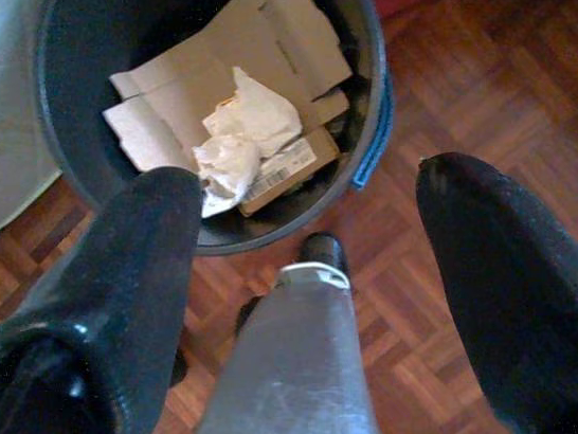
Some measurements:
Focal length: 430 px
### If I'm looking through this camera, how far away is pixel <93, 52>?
Approx. 15.4 inches.

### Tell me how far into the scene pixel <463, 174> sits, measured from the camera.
Approx. 3.1 inches.

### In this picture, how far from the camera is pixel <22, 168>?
Approx. 21.9 inches.

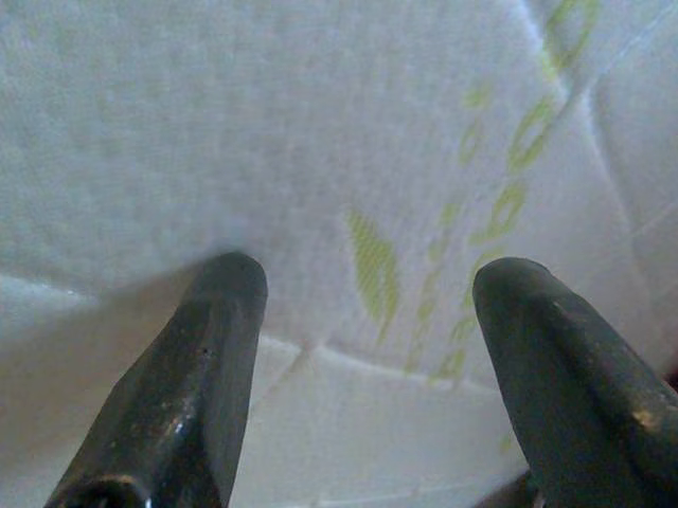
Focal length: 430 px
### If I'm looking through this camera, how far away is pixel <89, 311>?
Approx. 3.8 inches.

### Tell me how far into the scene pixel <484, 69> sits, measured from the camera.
Approx. 4.2 inches.

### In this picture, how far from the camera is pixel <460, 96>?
Approx. 4.3 inches.

